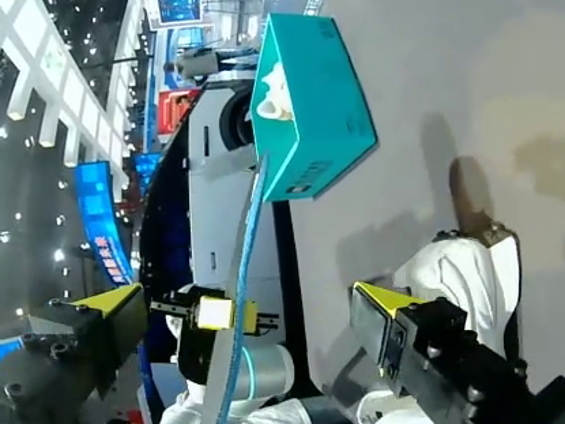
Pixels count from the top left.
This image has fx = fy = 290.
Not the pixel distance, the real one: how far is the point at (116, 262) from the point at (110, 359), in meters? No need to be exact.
6.3

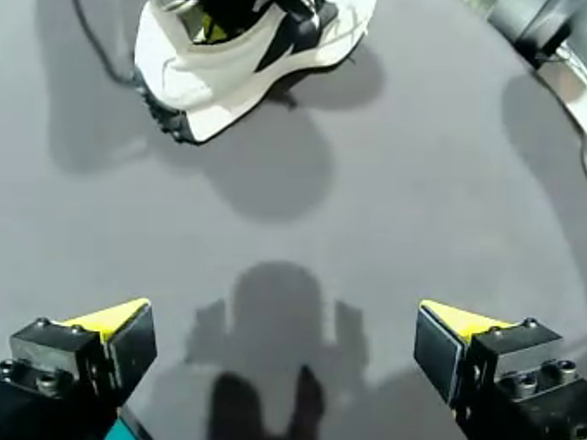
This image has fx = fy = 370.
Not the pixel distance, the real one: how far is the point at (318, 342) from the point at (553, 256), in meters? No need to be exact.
0.3

